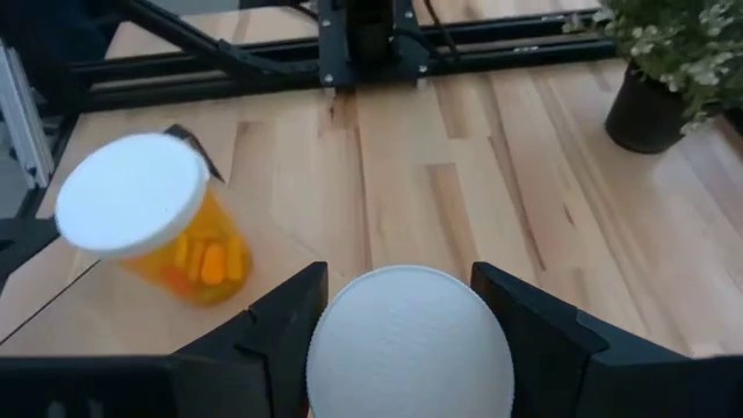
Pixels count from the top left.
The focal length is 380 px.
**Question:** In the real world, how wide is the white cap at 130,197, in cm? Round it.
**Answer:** about 4 centimeters

